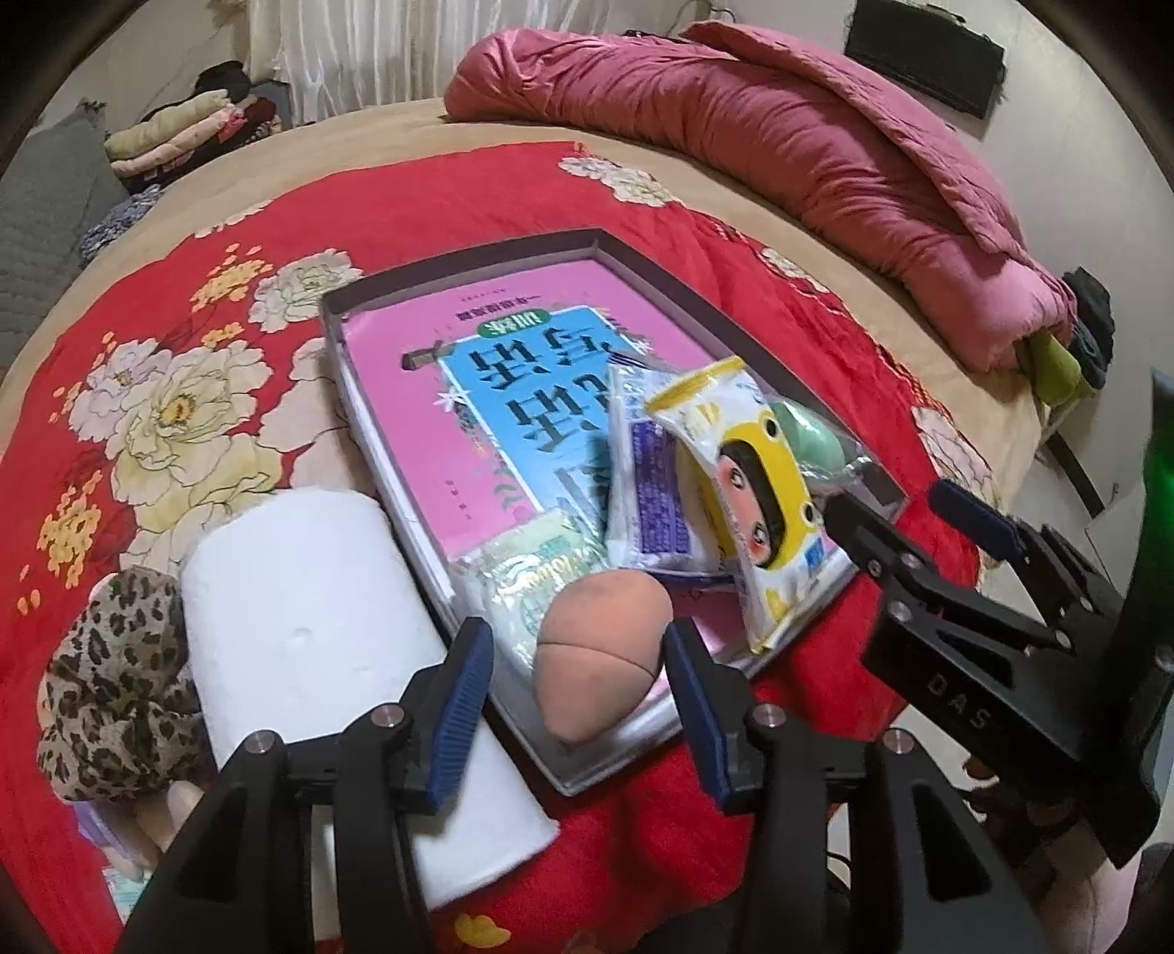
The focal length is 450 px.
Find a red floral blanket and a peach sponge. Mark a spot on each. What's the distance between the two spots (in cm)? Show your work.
Red floral blanket: at (412, 213), depth ≈ 37.1 cm
Peach sponge: at (595, 646), depth ≈ 11.5 cm
Difference in the image plane ≈ 39.1 cm
Depth difference = 37.1 − 11.5 = 25.6 cm
Distance = √(difference in the image plane² + depth difference²) = √(39.1² + 25.6²) = 46.7 cm
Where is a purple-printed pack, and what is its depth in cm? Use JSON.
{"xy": [657, 478], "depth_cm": 17.5}
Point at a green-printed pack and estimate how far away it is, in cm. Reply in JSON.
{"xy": [514, 588], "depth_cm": 15.5}
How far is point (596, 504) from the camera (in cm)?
20.8
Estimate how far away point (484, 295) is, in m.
0.285
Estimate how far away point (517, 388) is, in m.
0.241
